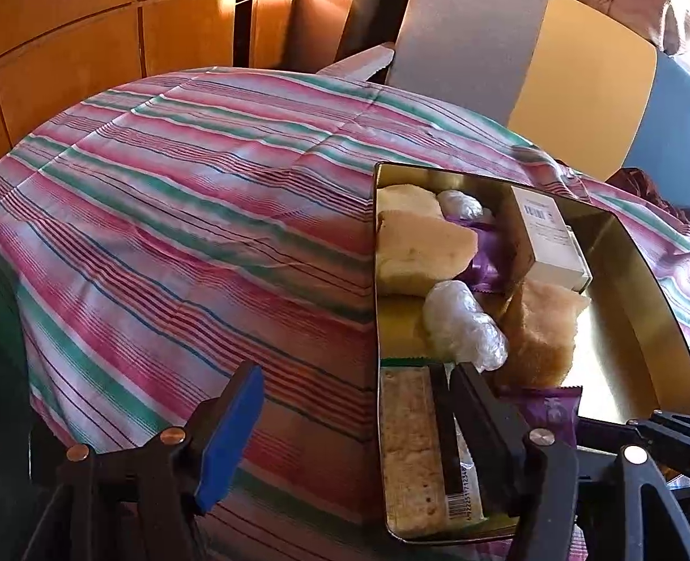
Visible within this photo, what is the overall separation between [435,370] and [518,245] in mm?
133

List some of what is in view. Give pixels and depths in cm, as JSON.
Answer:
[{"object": "purple packet", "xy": [551, 408], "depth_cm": 15.4}, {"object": "tray", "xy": [647, 275], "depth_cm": 23.7}, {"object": "striped tablecloth", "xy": [166, 218], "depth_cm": 27.9}, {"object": "chair", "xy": [534, 59], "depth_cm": 69.1}]

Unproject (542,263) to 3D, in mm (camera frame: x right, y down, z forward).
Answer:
(142, -12, 222)

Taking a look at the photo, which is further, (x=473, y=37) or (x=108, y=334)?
(x=473, y=37)

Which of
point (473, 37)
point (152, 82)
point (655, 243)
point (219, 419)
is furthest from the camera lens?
point (473, 37)

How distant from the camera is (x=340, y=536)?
14.4cm

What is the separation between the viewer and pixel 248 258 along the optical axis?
10.22 inches

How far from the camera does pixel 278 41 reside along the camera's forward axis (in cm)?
103.4

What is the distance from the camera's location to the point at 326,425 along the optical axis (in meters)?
0.186

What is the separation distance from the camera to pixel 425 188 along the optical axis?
0.289 m

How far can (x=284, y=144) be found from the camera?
0.375m

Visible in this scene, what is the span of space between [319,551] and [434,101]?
1.741 feet

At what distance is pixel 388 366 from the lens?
19.1 centimetres

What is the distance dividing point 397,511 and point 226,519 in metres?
0.088

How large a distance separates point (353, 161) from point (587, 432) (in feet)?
1.090

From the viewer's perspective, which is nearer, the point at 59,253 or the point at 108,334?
the point at 108,334

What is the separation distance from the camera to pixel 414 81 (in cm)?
86.5

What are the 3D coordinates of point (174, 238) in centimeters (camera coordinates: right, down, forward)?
(-14.3, -3.5, 26.6)
